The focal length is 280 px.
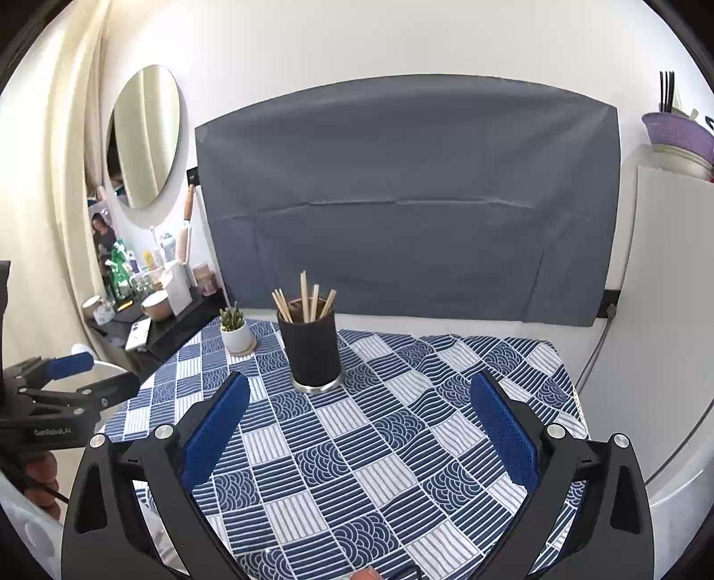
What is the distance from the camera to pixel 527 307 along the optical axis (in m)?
0.606

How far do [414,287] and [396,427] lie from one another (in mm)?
355

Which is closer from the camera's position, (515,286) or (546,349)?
(546,349)

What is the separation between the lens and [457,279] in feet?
2.068

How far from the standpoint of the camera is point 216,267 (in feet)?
2.705

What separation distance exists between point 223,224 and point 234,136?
266 millimetres

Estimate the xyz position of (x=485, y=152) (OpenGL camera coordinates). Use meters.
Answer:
(0.272, 0.309, -0.479)

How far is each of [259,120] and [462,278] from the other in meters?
0.647

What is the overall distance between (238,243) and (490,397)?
2.625ft

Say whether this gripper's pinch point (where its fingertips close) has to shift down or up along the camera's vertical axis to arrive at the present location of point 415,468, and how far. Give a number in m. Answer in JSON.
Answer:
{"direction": "down", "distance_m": 0.220}

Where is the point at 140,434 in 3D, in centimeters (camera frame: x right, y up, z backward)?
(-45.1, -28.6, -38.2)

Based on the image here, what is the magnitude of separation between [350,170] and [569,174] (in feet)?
1.688

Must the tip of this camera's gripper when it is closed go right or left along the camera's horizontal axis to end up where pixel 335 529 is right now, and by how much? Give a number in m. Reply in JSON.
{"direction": "left", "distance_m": 0.030}

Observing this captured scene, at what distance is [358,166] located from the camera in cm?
56.8

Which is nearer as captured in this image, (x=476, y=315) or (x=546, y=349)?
(x=546, y=349)

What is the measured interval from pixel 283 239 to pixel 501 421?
0.701m

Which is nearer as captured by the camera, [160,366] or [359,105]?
[359,105]

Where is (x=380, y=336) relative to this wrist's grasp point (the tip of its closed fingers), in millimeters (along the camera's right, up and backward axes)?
(56, -58, -534)

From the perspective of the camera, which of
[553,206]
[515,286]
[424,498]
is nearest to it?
[424,498]

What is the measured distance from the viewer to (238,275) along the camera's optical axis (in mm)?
806

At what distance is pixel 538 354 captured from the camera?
1.643ft

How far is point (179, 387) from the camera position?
1.706 ft

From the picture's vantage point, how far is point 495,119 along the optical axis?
0.438 m

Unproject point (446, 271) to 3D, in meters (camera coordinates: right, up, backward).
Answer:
(0.212, 0.061, -0.629)

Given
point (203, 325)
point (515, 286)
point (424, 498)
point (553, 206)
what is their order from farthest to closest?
point (203, 325)
point (515, 286)
point (553, 206)
point (424, 498)

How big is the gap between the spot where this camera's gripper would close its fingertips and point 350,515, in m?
0.304

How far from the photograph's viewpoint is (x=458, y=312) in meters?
0.669
